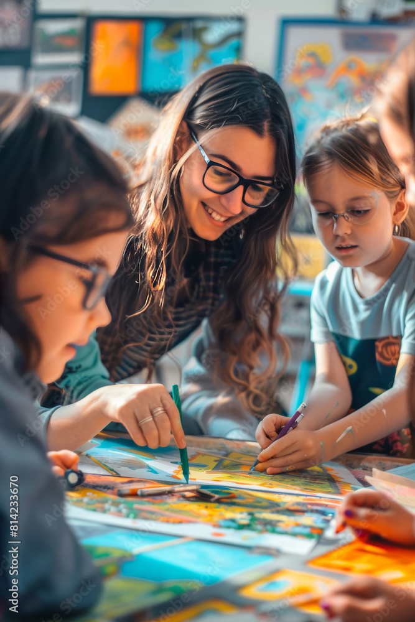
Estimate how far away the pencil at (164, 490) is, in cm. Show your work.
Opposite edges: (116, 493), (199, 488)
Actual span parallel to the image plane ~ 9.6 cm
Span in pixels = sqrt((199 - 116)**2 + (493 - 488)**2) = 83 px
Focal length ~ 510 px
Distance = focal length * actual span / span in pixels = 510 * 9.6 / 83 = 59.0 cm
